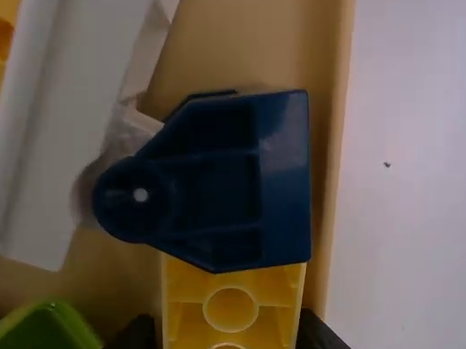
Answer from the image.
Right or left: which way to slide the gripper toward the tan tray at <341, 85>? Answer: right
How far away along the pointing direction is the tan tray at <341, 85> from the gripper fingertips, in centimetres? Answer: about 2.1 cm
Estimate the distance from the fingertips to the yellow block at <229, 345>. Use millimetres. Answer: about 11 mm
